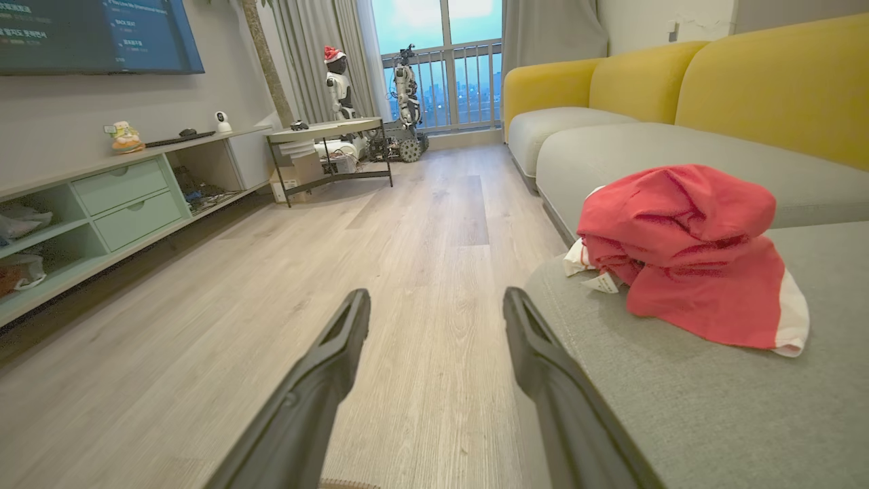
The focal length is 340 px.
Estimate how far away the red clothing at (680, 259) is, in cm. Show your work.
Real size ≈ 15.3 cm
Endpoints: (671, 322), (696, 165)
Apparent size = √((696 - 671)² + (322 - 165)²) = 159 px
Depth = focal length · real size / apparent size = 340 · 15.3 / 159 = 32.7 cm
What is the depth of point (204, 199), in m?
1.937
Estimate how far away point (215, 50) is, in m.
2.402
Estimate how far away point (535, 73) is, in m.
2.592
